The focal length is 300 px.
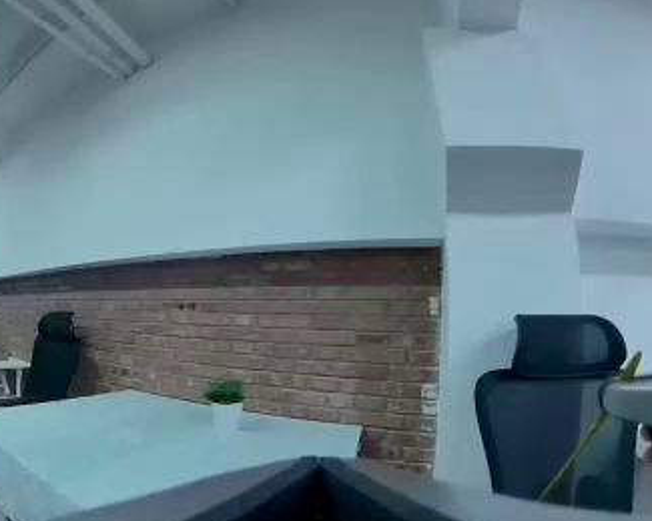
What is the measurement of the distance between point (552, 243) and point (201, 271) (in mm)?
1394

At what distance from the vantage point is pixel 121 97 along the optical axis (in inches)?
68.86

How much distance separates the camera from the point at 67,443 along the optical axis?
576mm

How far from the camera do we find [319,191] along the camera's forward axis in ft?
3.696

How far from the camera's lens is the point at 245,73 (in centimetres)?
141.8

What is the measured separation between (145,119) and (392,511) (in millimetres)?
2066

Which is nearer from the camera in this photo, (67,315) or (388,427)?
(388,427)

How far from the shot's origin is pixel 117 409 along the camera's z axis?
956mm

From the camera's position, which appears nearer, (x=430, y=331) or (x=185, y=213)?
(x=430, y=331)

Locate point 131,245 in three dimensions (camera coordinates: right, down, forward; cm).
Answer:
(-95.9, -9.9, 136.0)

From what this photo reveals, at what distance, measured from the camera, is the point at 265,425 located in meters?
0.969

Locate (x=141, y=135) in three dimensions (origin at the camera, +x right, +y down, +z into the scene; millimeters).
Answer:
(-1036, -745, 1550)

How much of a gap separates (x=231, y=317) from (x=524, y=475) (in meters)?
1.180

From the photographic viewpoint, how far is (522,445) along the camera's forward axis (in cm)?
55.4

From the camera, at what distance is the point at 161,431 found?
2.619ft

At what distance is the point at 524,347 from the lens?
63.0cm

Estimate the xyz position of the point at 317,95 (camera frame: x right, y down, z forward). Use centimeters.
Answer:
(-3.3, -71.1, 124.8)

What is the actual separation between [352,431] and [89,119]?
8.576 ft

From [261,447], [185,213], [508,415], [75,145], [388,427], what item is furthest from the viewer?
[75,145]

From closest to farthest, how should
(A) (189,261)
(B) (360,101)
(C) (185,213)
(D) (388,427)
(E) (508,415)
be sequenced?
(E) (508,415), (D) (388,427), (B) (360,101), (C) (185,213), (A) (189,261)

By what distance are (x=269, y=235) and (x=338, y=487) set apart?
1094 millimetres

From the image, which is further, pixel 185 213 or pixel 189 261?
pixel 189 261

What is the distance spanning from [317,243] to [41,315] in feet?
7.310
